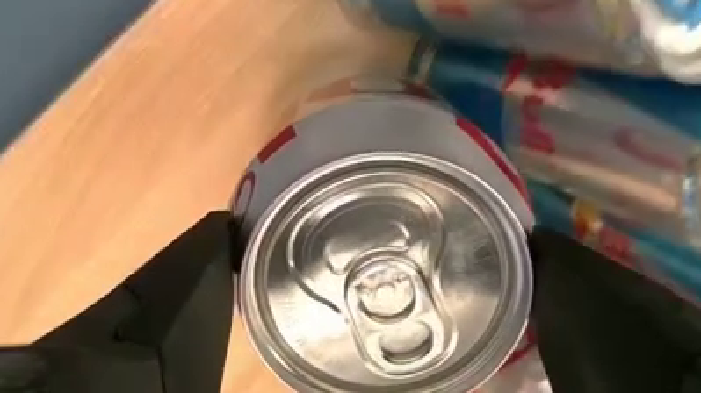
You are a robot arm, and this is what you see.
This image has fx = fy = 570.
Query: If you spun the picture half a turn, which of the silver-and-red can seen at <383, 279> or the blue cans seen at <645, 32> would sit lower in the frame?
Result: the blue cans
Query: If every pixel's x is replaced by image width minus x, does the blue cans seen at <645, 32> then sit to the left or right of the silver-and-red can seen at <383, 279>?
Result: left
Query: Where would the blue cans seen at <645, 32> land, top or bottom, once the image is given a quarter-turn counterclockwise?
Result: top
